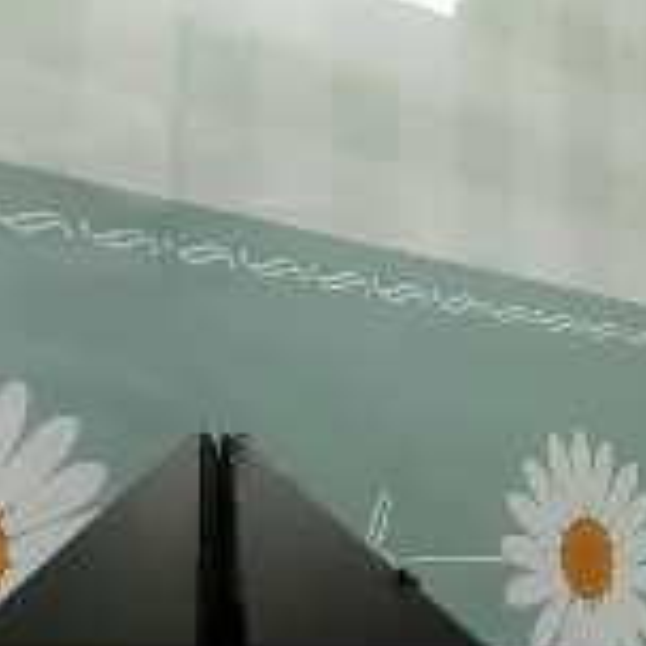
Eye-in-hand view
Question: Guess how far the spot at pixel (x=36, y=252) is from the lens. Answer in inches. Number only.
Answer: 13.6

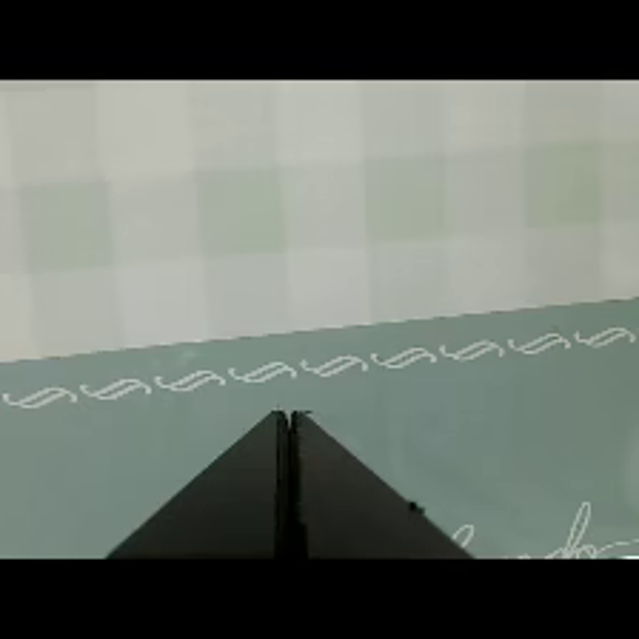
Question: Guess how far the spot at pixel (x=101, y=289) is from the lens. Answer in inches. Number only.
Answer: 12.4

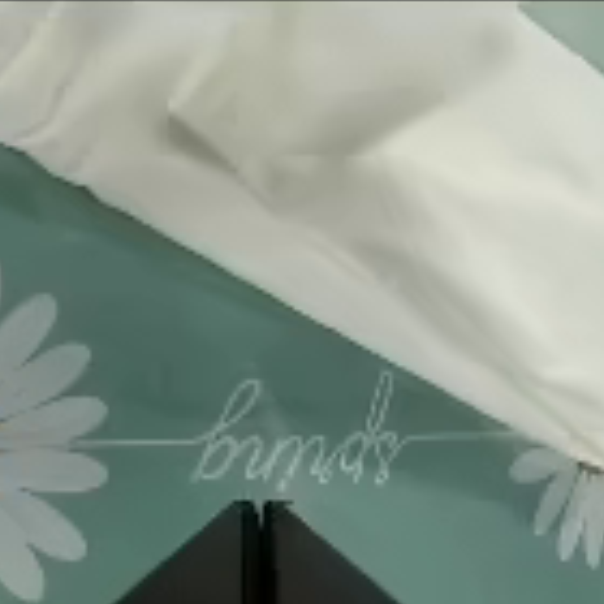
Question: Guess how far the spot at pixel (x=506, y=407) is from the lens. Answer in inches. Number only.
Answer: 16.5

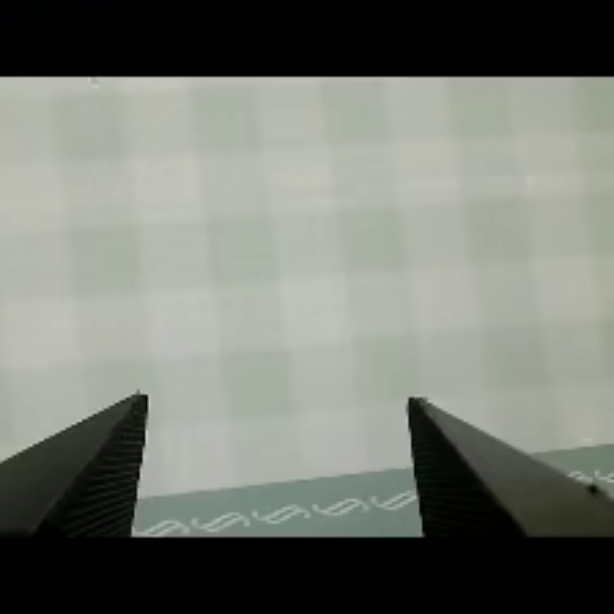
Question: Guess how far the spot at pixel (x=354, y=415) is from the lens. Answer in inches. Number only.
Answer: 15.0

